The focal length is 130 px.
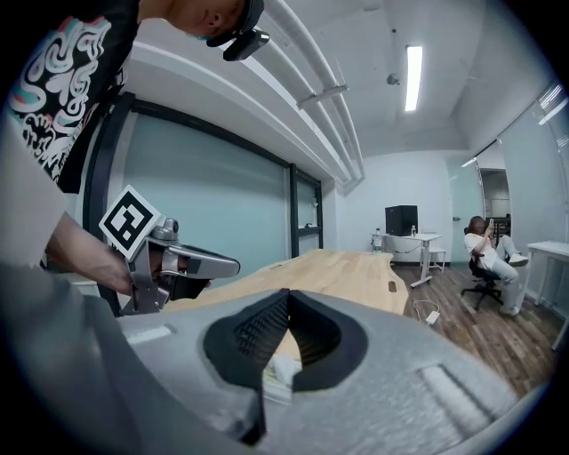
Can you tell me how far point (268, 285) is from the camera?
603mm

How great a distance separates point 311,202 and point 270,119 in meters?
1.559

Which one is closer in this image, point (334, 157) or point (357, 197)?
point (334, 157)

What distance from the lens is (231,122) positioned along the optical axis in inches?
32.15

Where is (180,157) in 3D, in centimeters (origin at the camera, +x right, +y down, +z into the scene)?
(-72.6, -45.3, 70.8)

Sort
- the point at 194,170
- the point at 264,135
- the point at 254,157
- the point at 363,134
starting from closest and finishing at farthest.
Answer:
the point at 194,170 → the point at 264,135 → the point at 254,157 → the point at 363,134

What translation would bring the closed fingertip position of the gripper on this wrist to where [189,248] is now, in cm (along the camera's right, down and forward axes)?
(-14.8, -1.6, 7.8)

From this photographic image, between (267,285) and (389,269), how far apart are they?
2.336 feet

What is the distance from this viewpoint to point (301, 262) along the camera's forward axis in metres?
0.967

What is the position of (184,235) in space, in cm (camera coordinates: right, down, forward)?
(-68.2, 7.3, 76.1)

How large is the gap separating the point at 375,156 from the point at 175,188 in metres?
3.644

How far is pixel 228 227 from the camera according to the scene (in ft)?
3.411

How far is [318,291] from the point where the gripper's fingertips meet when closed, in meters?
0.505

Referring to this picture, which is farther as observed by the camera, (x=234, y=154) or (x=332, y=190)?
(x=332, y=190)

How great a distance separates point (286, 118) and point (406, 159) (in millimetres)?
2940

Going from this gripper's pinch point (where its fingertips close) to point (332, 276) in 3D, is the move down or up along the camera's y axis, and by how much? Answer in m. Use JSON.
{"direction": "down", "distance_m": 0.226}

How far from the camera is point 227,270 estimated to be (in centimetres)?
17.7

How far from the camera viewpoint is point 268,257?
4.618 feet

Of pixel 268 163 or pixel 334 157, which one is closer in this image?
pixel 268 163

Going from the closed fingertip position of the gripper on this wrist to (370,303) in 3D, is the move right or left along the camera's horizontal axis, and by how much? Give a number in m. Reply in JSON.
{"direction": "right", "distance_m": 0.300}

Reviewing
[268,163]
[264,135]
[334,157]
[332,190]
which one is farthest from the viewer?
[332,190]

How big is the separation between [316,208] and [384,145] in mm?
2343

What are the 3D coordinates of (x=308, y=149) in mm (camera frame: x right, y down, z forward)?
(248, -889, 1461)

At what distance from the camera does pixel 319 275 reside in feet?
2.355

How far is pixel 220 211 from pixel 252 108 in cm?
79.0

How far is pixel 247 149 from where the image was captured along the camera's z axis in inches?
45.54

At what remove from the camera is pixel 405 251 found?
2232 mm
